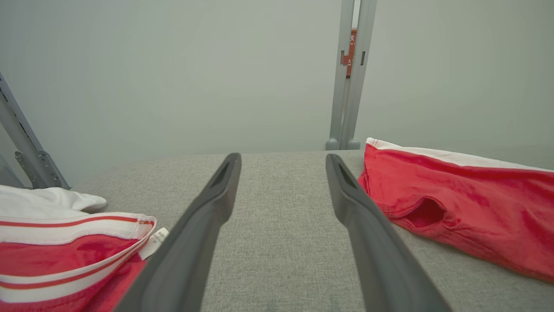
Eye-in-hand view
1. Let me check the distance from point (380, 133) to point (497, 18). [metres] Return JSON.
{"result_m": 0.397}
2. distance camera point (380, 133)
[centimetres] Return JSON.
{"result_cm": 65.3}
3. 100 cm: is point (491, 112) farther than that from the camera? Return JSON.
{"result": false}
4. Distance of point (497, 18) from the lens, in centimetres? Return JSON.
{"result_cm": 49.6}
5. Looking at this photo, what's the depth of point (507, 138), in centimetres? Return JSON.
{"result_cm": 66.2}
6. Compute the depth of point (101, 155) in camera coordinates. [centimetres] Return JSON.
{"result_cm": 69.4}
